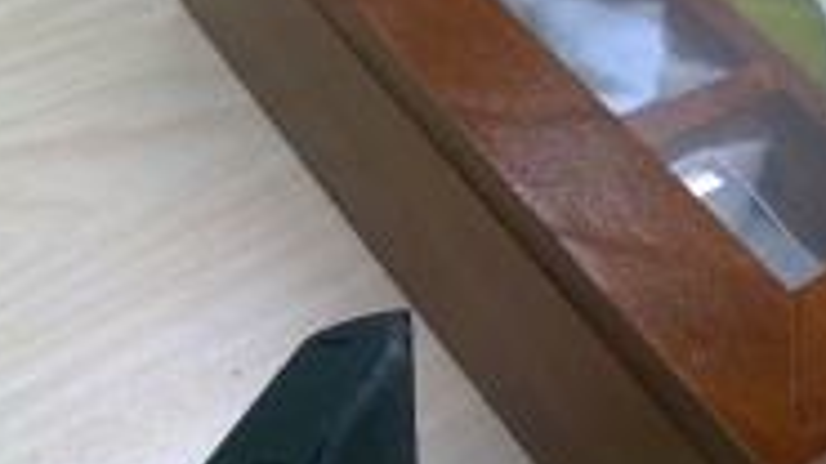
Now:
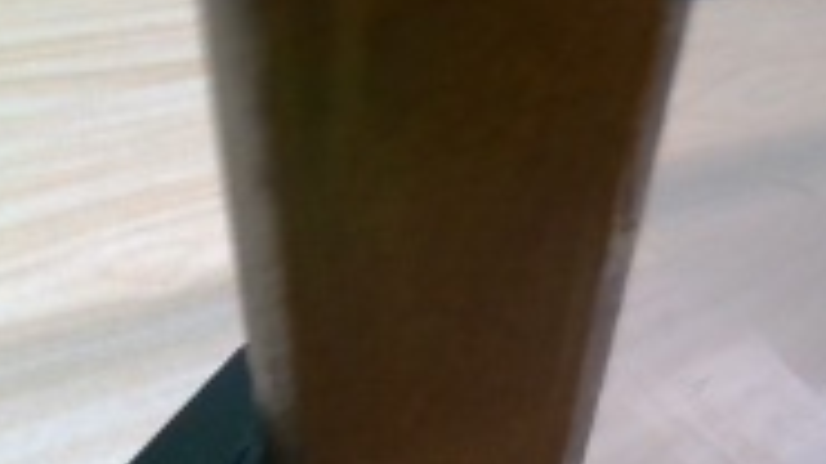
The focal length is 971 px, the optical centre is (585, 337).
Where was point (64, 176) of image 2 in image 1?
out of view
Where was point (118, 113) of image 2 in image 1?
out of view
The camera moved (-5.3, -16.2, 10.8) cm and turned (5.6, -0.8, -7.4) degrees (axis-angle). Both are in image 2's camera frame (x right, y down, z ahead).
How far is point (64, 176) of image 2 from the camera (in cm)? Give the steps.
In image 1: out of view, so can't triangulate
Depth ≈ 21.8 cm
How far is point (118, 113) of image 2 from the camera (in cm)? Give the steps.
In image 1: out of view, so can't triangulate
Depth ≈ 23.4 cm
